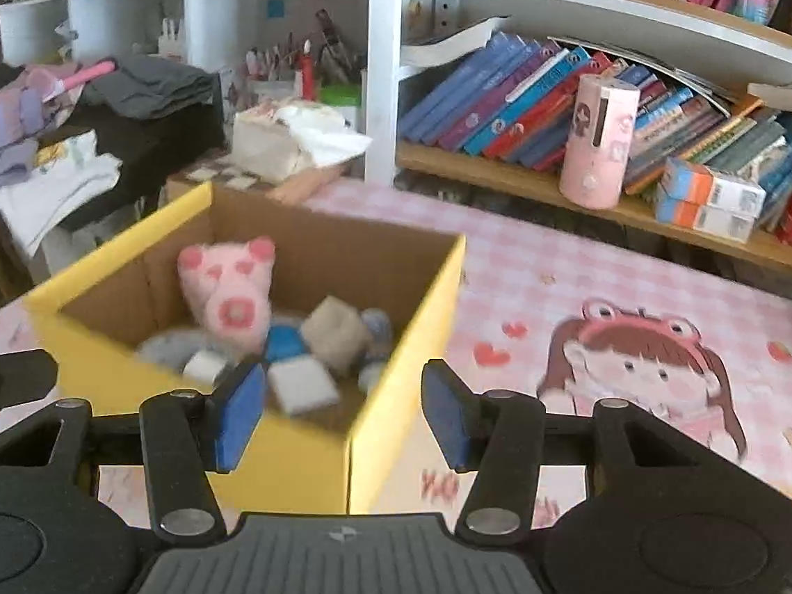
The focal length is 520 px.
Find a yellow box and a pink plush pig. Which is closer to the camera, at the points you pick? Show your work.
Yellow box: at (327, 460), depth ~ 22.5 cm
Pink plush pig: at (227, 278), depth ~ 41.5 cm
Depths: 22.5 < 41.5
Closer: yellow box
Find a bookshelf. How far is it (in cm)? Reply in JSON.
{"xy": [764, 250], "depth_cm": 53.3}
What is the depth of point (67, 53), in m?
1.09
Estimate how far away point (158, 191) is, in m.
0.89
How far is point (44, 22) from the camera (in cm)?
119.2
